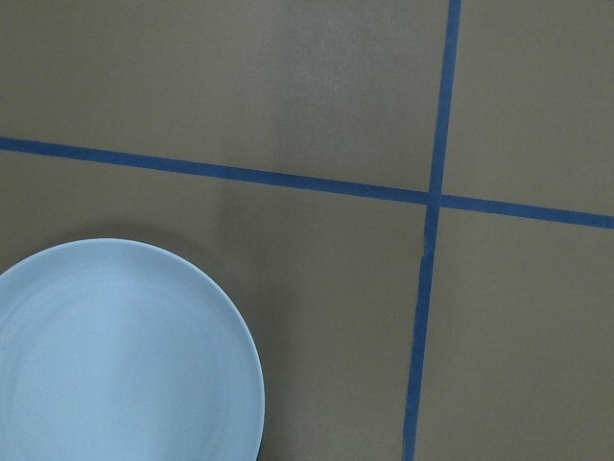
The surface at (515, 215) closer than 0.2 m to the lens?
No.
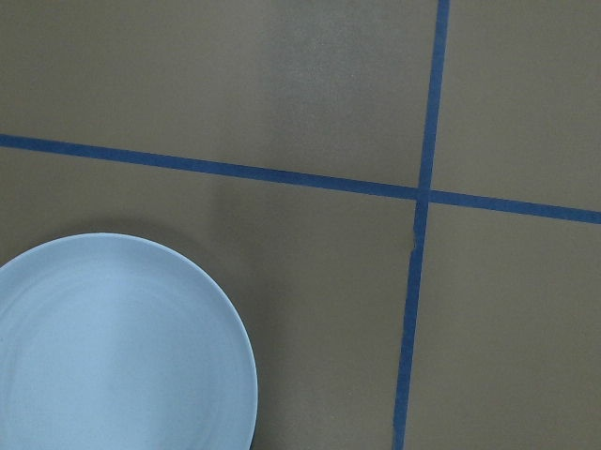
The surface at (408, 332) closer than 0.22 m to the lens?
No.
